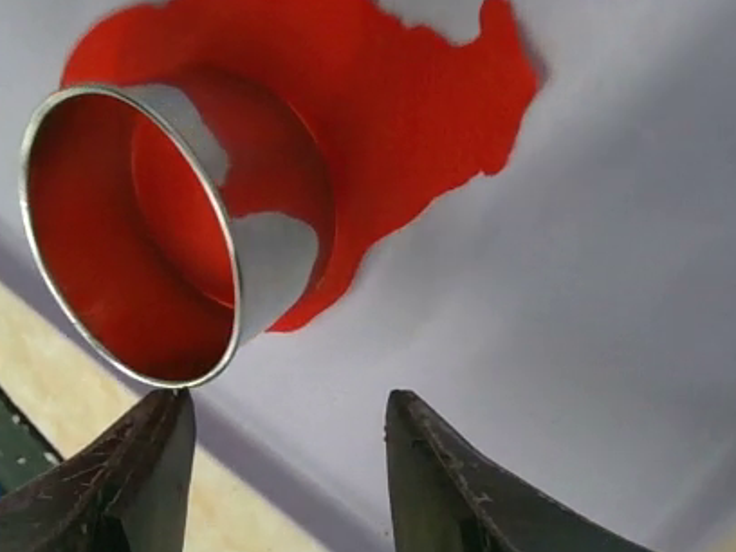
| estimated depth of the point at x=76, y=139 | 7.2 inches |
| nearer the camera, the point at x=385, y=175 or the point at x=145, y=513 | The point at x=145, y=513 |
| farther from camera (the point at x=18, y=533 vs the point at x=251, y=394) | The point at x=251, y=394 |
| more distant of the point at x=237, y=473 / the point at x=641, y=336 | The point at x=237, y=473 |
